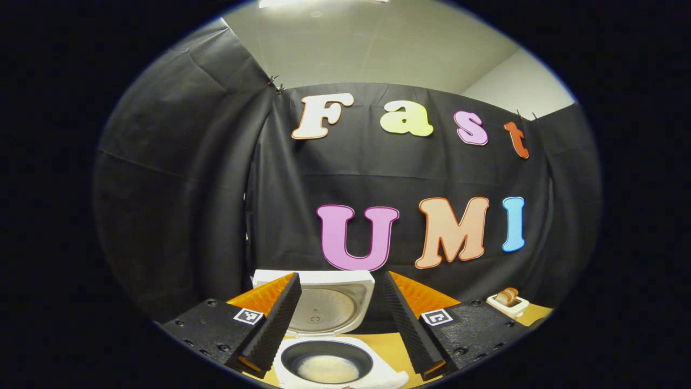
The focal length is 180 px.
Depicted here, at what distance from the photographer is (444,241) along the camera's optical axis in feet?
1.78

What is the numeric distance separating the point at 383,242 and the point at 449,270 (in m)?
0.32

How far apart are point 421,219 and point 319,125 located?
623 mm

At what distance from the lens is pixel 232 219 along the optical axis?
520 millimetres

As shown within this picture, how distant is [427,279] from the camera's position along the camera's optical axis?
21.48 inches

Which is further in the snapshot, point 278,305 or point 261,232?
point 261,232

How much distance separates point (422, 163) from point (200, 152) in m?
0.77

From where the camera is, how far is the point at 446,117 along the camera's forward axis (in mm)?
624

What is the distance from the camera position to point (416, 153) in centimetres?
61.0

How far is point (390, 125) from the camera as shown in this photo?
65.4 centimetres

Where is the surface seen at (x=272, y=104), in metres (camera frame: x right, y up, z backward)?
(-0.397, 0.577, -0.760)

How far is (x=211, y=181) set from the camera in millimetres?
443

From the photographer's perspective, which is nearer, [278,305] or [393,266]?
[278,305]

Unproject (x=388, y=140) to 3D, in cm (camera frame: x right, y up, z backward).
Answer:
(17.3, 25.7, -64.2)

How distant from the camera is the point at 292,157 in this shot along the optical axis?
698 mm

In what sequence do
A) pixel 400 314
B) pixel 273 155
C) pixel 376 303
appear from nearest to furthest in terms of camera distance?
1. pixel 400 314
2. pixel 376 303
3. pixel 273 155

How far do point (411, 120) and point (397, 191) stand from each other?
1.216 feet

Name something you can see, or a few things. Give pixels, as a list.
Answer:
- white toaster (515,310)
- white rice cooker (390,374)
